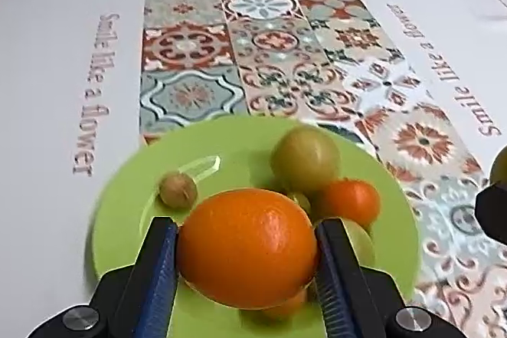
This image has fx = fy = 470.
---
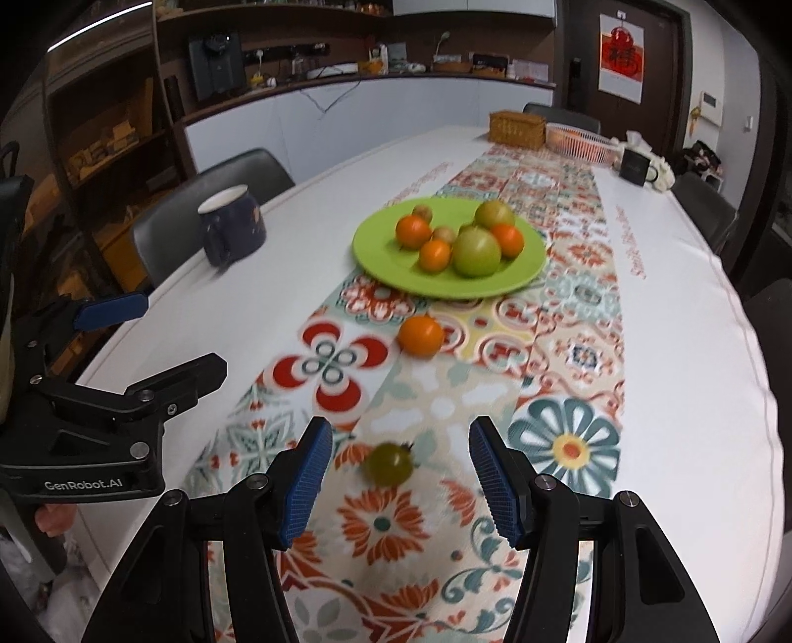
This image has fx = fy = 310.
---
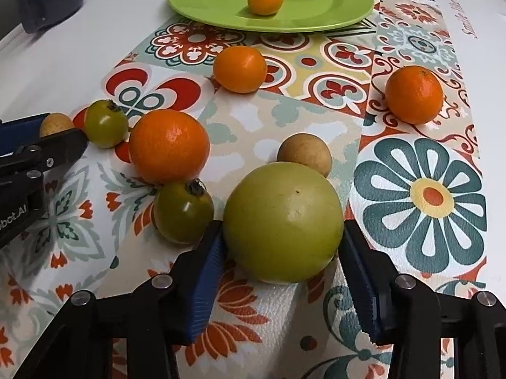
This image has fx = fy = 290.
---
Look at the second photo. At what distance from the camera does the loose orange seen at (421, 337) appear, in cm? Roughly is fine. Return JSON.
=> {"answer_cm": 22}
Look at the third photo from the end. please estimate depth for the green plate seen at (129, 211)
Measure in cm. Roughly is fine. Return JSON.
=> {"answer_cm": 31}
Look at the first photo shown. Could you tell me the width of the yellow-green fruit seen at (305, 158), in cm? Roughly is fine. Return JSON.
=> {"answer_cm": 5}
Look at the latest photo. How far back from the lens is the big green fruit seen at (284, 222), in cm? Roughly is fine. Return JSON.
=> {"answer_cm": 9}
